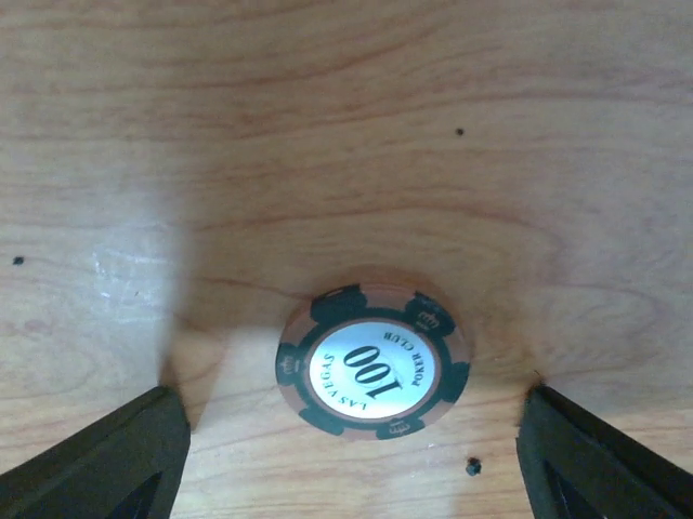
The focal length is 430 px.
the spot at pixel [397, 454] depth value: 0.103 m
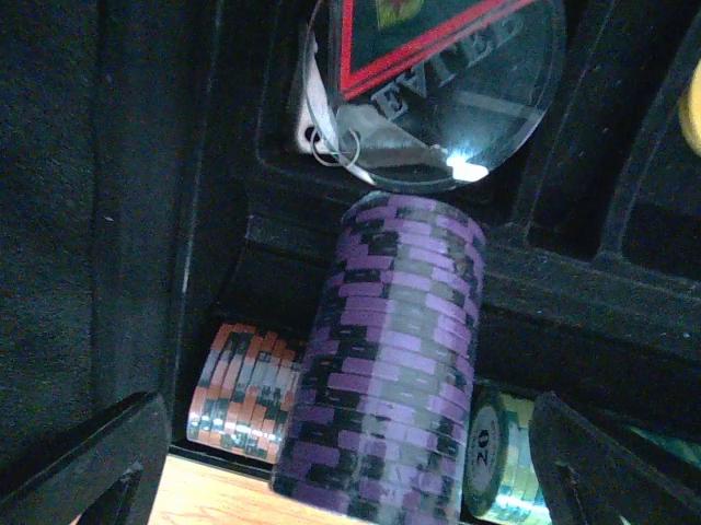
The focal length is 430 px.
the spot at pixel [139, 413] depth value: 0.078 m
